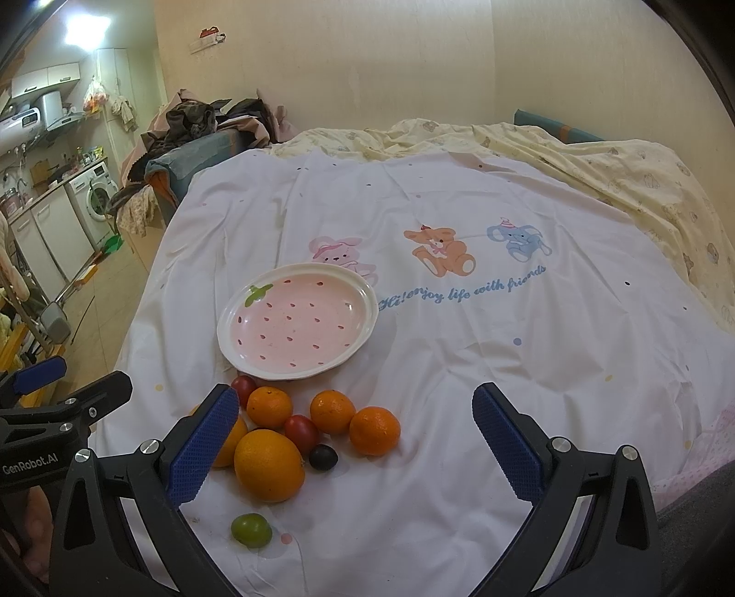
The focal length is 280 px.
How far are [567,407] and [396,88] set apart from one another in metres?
1.765

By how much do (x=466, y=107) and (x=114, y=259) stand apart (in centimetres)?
282.2

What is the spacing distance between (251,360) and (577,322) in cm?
41.2

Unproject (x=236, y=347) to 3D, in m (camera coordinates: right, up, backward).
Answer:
(-0.142, -0.050, -0.312)

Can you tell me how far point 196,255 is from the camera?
44.7cm

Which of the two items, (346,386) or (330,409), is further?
(346,386)

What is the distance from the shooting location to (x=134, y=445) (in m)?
0.201

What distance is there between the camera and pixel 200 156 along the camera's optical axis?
58.4 centimetres

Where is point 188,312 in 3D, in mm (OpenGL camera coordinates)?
(-237, -10, -349)

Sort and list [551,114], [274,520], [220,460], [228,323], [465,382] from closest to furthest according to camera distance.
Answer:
[274,520]
[220,460]
[465,382]
[228,323]
[551,114]

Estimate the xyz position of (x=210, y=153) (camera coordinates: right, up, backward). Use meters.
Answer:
(-0.412, 0.427, -0.635)

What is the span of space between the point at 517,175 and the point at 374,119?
1127 millimetres

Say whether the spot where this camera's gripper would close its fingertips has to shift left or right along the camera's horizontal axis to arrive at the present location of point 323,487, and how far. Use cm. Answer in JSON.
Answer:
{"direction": "left", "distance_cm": 2.9}

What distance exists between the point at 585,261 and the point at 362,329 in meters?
0.401

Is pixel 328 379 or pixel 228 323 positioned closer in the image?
pixel 328 379

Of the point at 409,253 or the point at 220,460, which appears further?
the point at 409,253

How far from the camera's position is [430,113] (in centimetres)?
140.9

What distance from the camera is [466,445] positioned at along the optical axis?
214mm

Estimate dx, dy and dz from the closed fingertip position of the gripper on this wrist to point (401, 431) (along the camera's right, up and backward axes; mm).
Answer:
(38, -75, -104)

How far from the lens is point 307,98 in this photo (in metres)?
1.280

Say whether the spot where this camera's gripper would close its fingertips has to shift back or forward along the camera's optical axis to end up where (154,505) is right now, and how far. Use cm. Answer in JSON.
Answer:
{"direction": "back", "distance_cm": 8.9}

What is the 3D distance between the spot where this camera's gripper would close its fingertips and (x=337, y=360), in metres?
0.155

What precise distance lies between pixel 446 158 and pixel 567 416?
0.815 metres

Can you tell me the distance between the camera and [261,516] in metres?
0.171

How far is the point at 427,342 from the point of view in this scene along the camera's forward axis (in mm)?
300

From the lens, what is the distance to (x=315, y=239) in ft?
1.627

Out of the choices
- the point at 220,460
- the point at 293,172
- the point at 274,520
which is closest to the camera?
the point at 274,520
